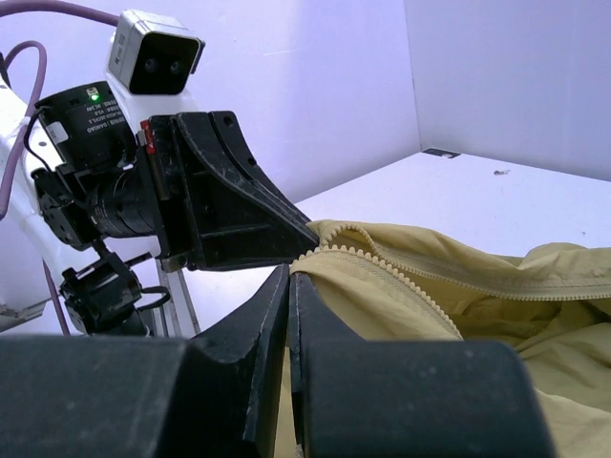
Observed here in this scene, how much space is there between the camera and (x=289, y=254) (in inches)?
8.79

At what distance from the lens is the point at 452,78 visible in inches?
32.85

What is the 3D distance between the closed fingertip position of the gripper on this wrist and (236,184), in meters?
0.10

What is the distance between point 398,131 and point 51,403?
1023 millimetres

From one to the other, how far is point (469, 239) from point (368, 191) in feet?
1.02

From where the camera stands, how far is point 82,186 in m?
0.30

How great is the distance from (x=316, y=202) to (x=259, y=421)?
0.81m

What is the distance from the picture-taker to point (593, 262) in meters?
0.31

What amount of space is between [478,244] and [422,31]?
56.5 cm

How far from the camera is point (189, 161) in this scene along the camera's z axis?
23.4cm

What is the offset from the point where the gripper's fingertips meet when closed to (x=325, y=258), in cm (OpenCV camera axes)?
(1.4, -0.7, 0.2)

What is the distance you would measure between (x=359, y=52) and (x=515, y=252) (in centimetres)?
58.7

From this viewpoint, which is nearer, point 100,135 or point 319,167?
point 100,135

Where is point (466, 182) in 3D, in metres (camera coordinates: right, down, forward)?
(0.326, -0.106, 0.757)

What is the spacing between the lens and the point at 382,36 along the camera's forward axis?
34.24 inches

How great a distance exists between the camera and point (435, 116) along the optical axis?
3.052 ft

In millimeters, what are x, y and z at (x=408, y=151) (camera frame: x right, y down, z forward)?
(277, -226, 1010)

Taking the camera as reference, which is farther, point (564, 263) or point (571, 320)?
point (571, 320)

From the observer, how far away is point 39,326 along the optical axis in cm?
67.1

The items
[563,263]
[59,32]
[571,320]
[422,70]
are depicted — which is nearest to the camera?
[563,263]

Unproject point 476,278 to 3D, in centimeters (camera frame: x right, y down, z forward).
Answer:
(12.0, 3.0, 26.1)

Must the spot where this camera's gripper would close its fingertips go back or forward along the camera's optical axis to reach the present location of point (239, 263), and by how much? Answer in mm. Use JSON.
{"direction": "forward", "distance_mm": 88}

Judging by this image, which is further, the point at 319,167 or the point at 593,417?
the point at 319,167

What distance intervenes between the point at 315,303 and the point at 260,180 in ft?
0.49

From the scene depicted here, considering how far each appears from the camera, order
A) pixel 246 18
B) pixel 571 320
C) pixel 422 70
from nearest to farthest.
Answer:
pixel 571 320, pixel 246 18, pixel 422 70

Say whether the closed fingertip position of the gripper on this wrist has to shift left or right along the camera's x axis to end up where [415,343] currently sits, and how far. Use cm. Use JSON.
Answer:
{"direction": "right", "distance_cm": 1.6}

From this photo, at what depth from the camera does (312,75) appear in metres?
0.83
